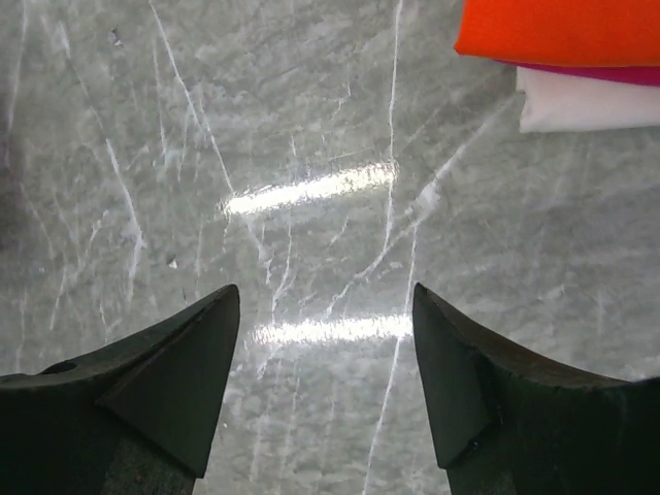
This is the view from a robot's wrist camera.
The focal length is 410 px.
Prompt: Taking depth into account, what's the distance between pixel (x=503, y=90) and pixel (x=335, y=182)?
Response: 0.126 m.

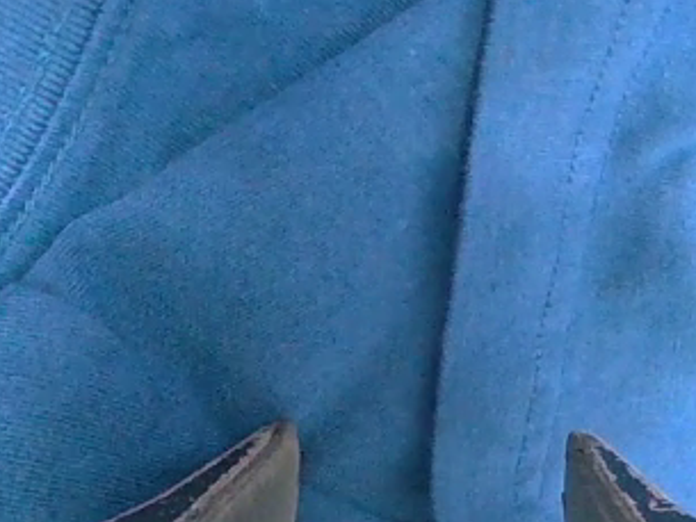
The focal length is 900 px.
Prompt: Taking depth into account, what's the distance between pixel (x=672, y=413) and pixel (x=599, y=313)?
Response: 0.026 m.

